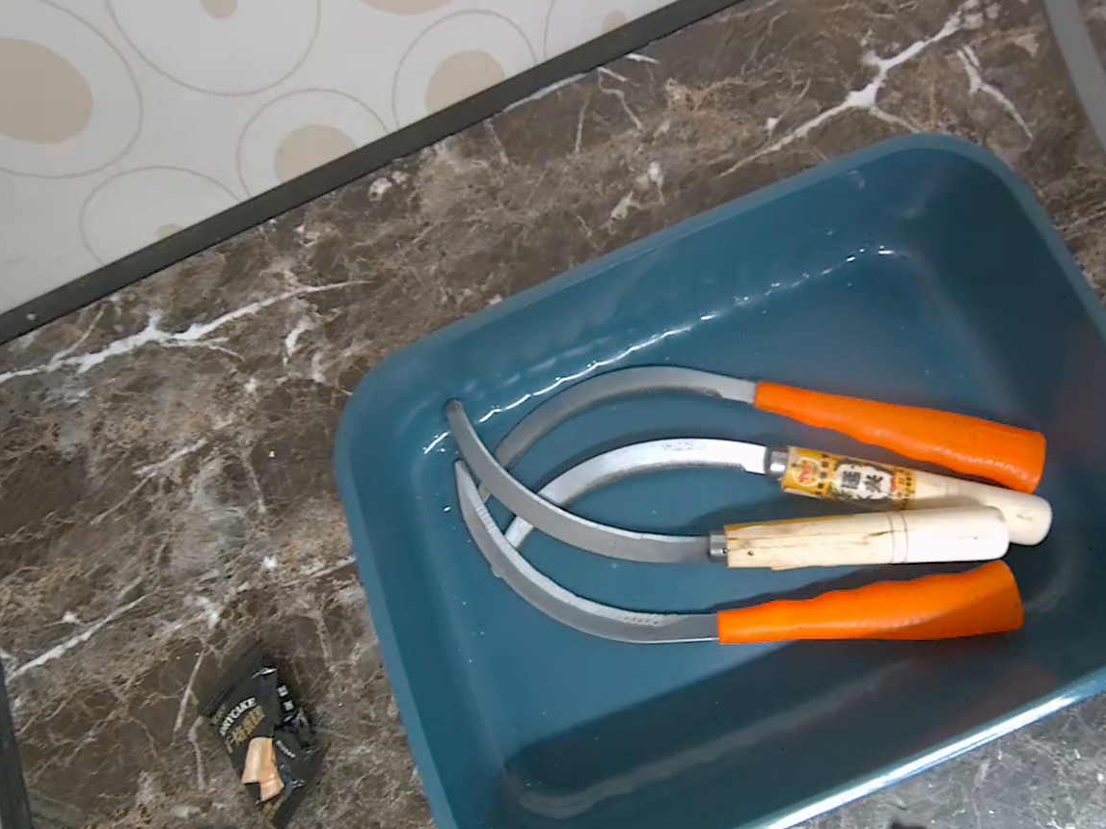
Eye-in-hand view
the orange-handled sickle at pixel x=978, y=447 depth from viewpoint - 0.33 m
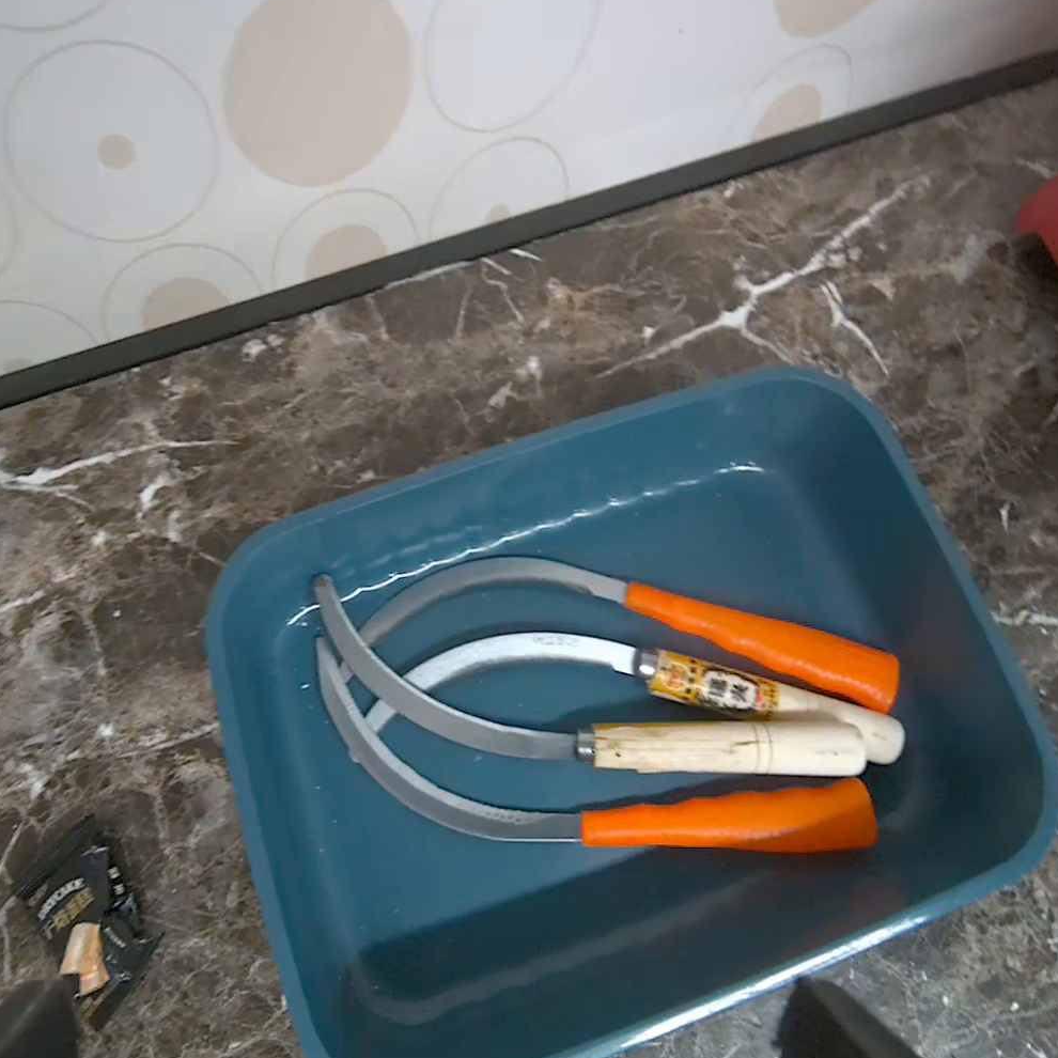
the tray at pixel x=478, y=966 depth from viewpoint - 0.35 m
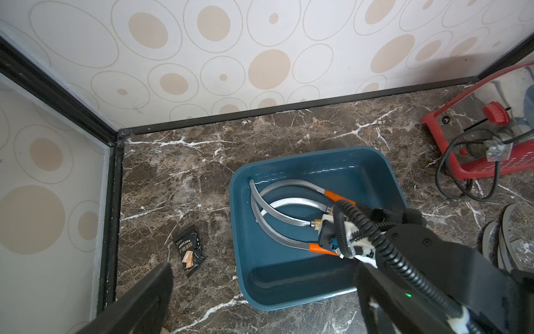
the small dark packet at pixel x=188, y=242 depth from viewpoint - 0.38 m
